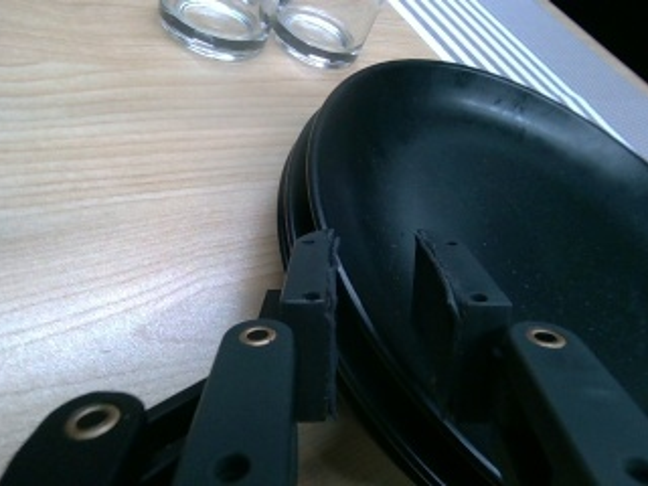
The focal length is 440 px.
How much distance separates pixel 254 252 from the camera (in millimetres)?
163

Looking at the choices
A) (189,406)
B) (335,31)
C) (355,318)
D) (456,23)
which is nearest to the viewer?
(189,406)

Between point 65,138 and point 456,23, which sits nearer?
point 65,138

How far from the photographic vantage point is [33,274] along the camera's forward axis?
5.12 inches

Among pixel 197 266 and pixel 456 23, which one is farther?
pixel 456 23

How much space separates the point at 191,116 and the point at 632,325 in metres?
0.212

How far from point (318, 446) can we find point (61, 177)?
4.89 inches

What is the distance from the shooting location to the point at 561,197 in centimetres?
22.0

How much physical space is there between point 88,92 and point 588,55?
53.5 cm

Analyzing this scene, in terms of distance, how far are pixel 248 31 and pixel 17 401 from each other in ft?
0.622

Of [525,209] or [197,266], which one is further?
[525,209]

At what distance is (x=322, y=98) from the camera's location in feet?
0.797

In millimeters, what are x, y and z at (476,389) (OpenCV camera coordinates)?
(27, 26, 77)

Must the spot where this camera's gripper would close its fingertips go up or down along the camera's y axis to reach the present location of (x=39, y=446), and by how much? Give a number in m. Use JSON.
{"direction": "down", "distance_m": 0.016}

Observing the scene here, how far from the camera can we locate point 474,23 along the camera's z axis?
0.416 meters

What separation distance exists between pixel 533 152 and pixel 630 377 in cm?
11.7

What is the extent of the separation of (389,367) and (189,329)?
75 mm

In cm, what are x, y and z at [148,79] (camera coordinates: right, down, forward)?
(-7.9, -7.4, 20.0)

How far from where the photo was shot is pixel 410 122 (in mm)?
200

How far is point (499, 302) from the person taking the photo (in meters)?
0.073

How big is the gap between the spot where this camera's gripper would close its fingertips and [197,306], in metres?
0.061

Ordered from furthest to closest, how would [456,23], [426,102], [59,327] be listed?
[456,23]
[426,102]
[59,327]

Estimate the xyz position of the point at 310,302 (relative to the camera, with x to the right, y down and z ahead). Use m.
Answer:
(-0.002, 0.010, 0.074)

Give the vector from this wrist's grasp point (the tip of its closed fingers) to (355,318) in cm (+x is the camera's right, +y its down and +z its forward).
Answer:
(-0.5, 0.8, -2.1)

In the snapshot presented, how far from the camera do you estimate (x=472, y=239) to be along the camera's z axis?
18.7 cm

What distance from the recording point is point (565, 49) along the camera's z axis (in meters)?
0.478

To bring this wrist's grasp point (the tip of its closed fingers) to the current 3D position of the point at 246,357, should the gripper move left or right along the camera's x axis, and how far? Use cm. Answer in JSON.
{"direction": "left", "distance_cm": 2.3}
